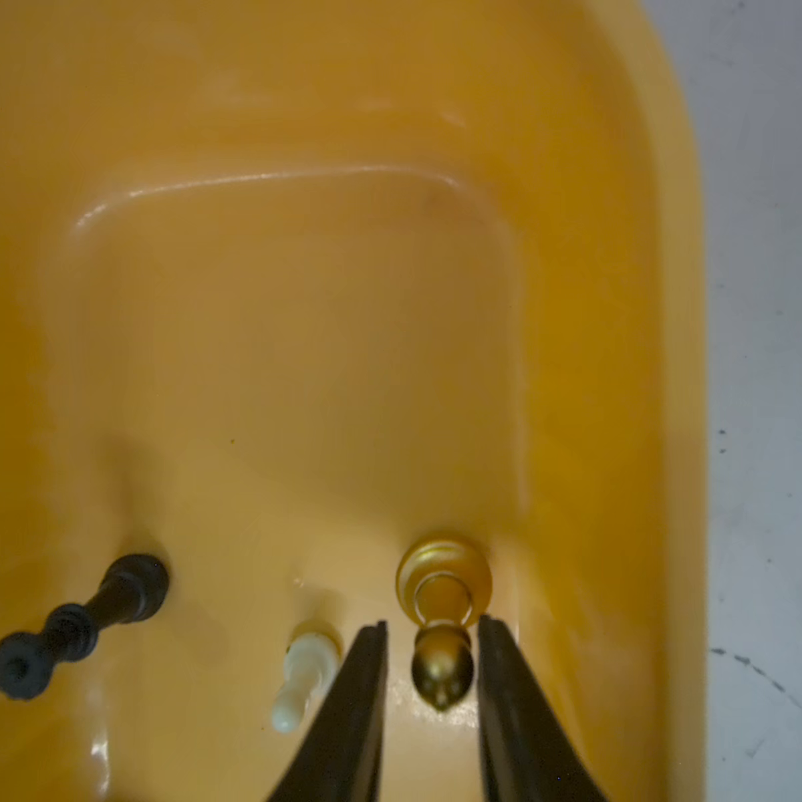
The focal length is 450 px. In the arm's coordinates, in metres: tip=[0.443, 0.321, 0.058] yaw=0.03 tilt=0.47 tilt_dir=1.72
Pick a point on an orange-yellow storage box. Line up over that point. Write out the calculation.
Orange-yellow storage box: at (277, 312)
Going straight down, the gripper lands at: (427, 647)
Offset right in the image ~ -0.045 m
Offset up in the image ~ 0.071 m
Image right, in the arm's axes = (cos(yaw), sin(yaw)) = (cos(0.03), sin(0.03)) = (1.000, 0.030)
Image up, in the arm's axes = (-sin(yaw), cos(yaw)) = (-0.030, 1.000)
Move = offset right * image right + offset up * image up = -0.045 * (1.000, 0.030) + 0.071 * (-0.030, 1.000) = (-0.047, 0.070) m
Goal = tip + move = (0.443, 0.321) + (-0.047, 0.070) = (0.396, 0.391) m
Distance to move = sqrt((-0.047)**2 + 0.070**2) = 0.084 m
Lined up before the move (within 0.02 m)? 0.084 >= 0.02, so no
